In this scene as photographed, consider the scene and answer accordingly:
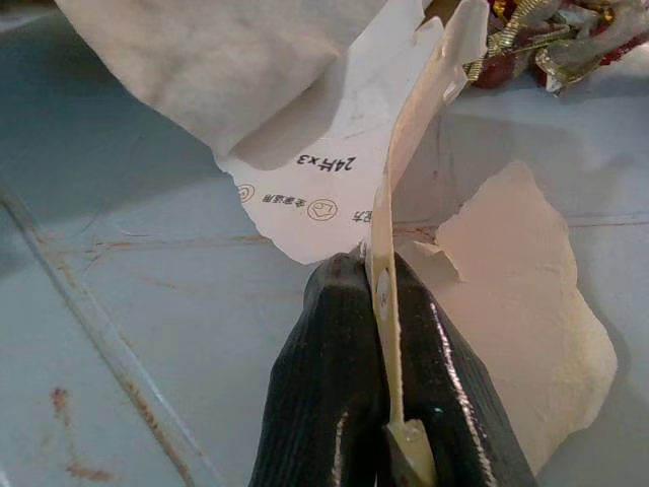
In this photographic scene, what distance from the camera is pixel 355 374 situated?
61 mm

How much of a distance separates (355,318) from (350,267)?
0.050 feet

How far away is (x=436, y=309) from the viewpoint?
0.235ft

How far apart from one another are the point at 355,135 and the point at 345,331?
0.083m

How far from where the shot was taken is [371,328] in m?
0.067

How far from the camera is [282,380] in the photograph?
0.061 meters

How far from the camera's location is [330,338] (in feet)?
0.205

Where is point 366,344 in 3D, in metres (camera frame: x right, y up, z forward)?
(0.007, -0.016, 0.065)

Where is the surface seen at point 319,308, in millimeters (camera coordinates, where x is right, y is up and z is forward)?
(-1, -11, 66)

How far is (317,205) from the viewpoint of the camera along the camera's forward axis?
123mm

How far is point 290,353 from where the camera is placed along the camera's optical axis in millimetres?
63

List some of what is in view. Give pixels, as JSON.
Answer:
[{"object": "thin cream card strip", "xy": [406, 128]}]

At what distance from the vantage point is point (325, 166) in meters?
0.130
